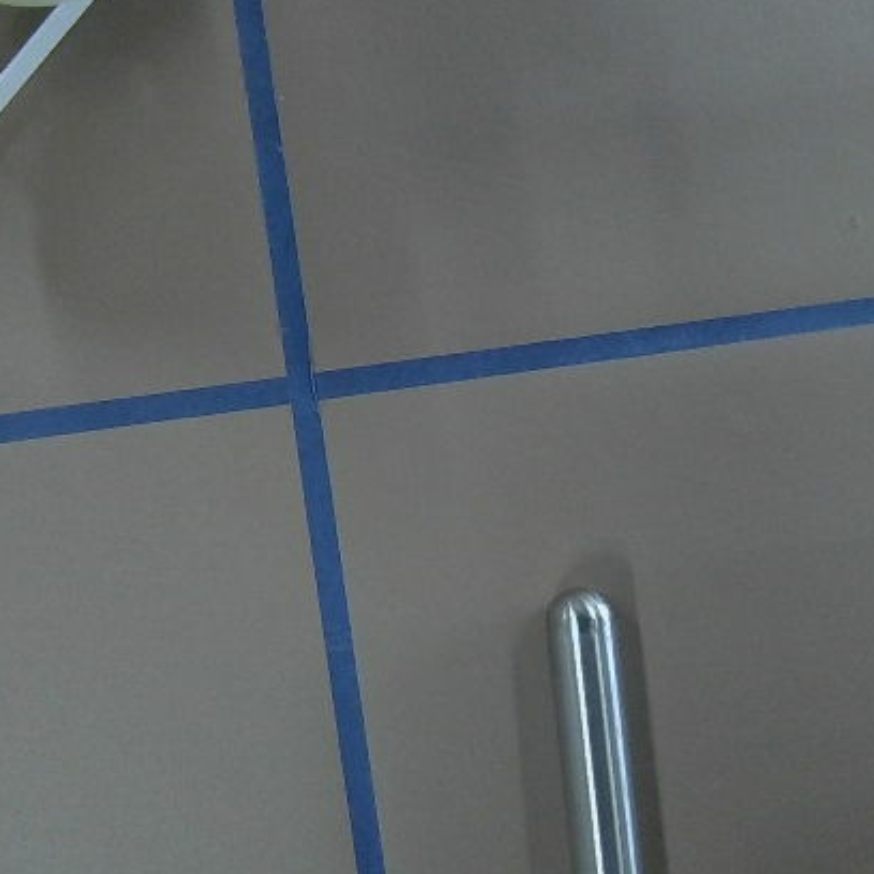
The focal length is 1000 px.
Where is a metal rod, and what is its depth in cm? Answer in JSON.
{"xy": [581, 624], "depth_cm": 34.5}
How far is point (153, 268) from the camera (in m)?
0.345
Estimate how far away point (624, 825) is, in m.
0.353
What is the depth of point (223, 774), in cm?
35.2
